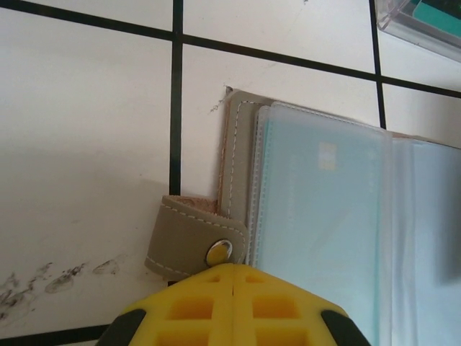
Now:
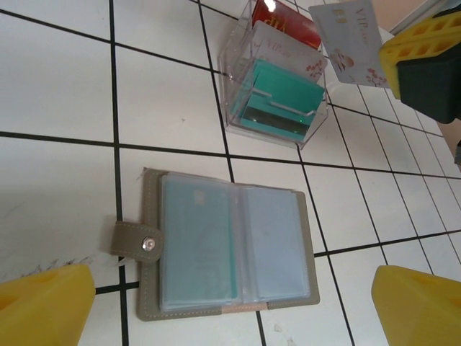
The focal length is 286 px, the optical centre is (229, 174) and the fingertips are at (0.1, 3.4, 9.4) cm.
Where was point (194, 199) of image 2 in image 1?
[317, 159]
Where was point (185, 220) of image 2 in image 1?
[300, 201]
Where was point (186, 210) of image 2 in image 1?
[302, 182]
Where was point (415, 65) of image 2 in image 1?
out of view
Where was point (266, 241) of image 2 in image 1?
[437, 251]
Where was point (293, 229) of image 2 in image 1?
out of view
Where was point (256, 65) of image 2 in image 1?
out of view
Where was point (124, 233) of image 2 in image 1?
[173, 229]
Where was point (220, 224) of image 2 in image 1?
[363, 213]
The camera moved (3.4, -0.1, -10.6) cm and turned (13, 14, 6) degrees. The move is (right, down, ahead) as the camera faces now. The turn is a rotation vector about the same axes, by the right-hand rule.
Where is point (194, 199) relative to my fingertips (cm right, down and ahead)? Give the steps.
Same point in image 1: (317, 159)
Lens distortion: small
Corrected for the turn = (317, 159) rotated by (-13, -14, -6) degrees = (246, 219)
Shift in x = 246 - 194 = 52 px
Pixels from centre = 246 - 229 = 17 px
Depth = (focal length * move right - pixels from centre * move ahead) / shift = (286 * 3.4 - 17 * (-10.6)) / 52 = (972.4 - (-180.2)) / 52 = 1152.6 / 52 = 22.2 cm
Right of the camera = (x - centre x) * depth / focal length = (194 - 229) * 22.2 / 286 = -2.7 cm
Down from the camera = (y - centre y) * depth / focal length = (199 - 174) * 22.2 / 286 = 1.9 cm
From the fingertips = (right, down, depth) - fingertips = (-2.7, 1.9, 22.2) - (0.1, 3.4, 9.4) = (-2.8, -1.5, 12.8) cm
If I closed now, would that point be between the fingertips? no
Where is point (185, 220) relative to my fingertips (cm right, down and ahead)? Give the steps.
Same point in image 1: (300, 201)
Lens distortion: small
Corrected for the turn = (300, 201) rotated by (-13, -14, -6) degrees = (236, 263)
Shift in x = 236 - 185 = 51 px
Pixels from centre = 236 - 229 = 7 px
Depth = (focal length * move right - pixels from centre * move ahead) / shift = (286 * 3.4 - 7 * (-10.6)) / 51 = (972.4 - (-74.2)) / 51 = 1046.6 / 51 = 20.5 cm
Right of the camera = (x - centre x) * depth / focal length = (185 - 229) * 20.5 / 286 = -3.2 cm
Down from the camera = (y - centre y) * depth / focal length = (220 - 174) * 20.5 / 286 = 3.3 cm
From the fingertips = (right, down, depth) - fingertips = (-3.2, 3.3, 20.5) - (0.1, 3.4, 9.4) = (-3.3, -0.1, 11.1) cm
If I closed now, would that point be between the fingertips? no
